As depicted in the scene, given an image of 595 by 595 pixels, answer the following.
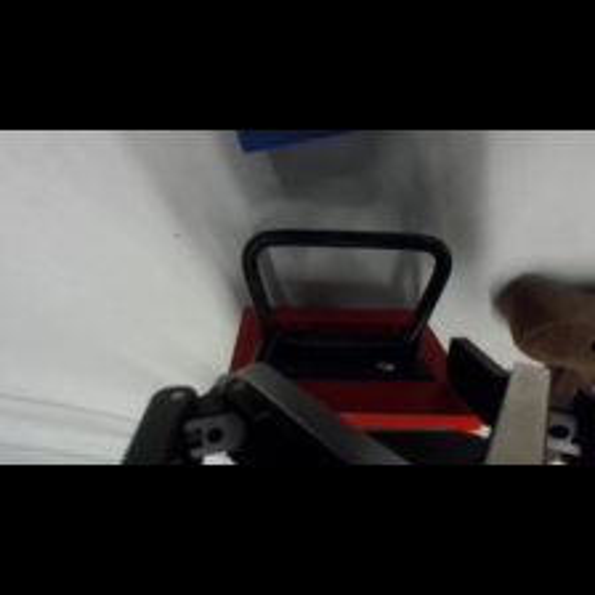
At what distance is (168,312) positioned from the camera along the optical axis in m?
0.21

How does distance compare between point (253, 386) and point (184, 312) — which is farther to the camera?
point (184, 312)

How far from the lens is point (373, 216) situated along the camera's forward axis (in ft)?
0.57

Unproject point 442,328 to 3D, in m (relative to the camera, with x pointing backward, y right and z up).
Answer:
(-0.220, 0.098, -0.018)

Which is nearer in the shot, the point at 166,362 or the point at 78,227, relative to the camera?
the point at 78,227

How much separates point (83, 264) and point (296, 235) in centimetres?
13.4

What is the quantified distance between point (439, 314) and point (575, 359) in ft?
0.24

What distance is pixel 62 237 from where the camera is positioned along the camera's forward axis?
0.18 metres

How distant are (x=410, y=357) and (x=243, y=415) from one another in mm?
97

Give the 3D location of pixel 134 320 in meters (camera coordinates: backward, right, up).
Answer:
(-0.212, -0.108, -0.012)

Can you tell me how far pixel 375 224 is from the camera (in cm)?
17.7

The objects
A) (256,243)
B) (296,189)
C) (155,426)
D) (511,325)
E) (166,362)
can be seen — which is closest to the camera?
(155,426)

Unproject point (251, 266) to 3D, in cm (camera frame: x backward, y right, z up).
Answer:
(-14.7, -2.2, 1.6)

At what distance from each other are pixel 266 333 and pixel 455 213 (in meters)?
0.12

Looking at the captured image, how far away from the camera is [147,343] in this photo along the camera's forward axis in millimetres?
224

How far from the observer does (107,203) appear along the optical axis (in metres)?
0.17

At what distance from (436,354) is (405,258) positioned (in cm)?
5.8

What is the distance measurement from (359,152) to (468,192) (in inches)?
2.45

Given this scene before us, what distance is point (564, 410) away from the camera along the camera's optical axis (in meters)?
0.10

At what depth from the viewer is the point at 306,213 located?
172mm

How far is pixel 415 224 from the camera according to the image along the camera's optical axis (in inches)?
6.97

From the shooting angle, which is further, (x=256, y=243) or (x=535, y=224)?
(x=535, y=224)

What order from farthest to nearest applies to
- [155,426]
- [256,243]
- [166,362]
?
[166,362] > [256,243] > [155,426]
